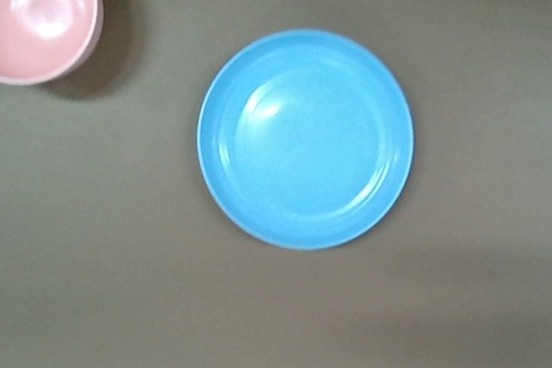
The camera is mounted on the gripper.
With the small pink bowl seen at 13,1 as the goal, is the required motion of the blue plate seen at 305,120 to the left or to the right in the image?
Left
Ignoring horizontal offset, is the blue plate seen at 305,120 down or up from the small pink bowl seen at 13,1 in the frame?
Down
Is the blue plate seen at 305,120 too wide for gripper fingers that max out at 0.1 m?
Yes
